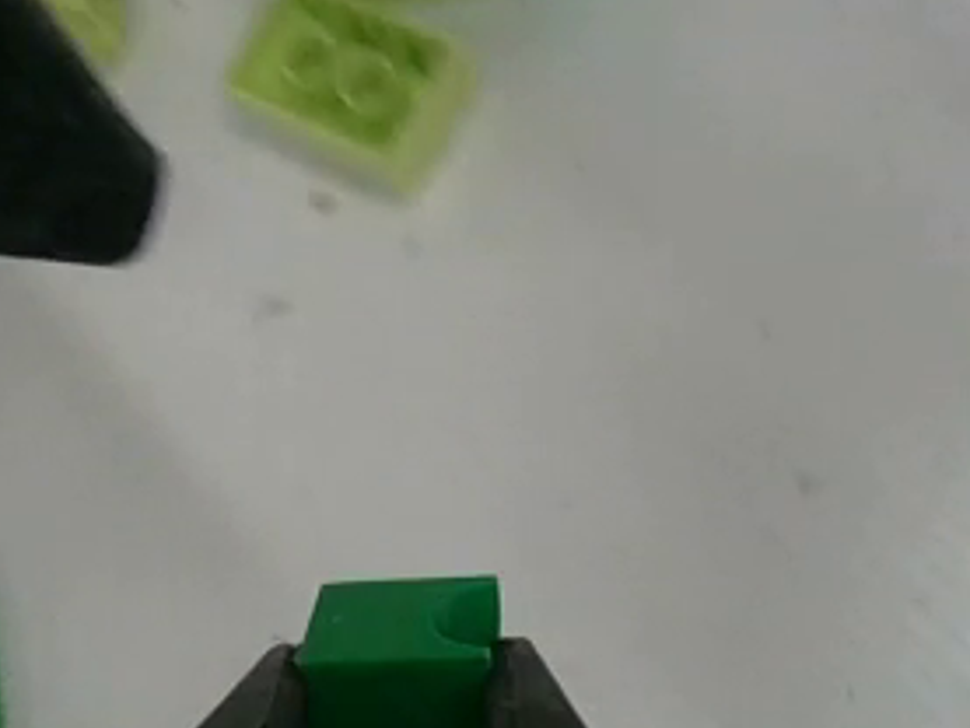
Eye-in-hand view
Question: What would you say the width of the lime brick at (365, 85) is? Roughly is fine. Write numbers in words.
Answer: Three centimetres.

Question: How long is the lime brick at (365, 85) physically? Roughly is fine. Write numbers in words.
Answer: Five centimetres.

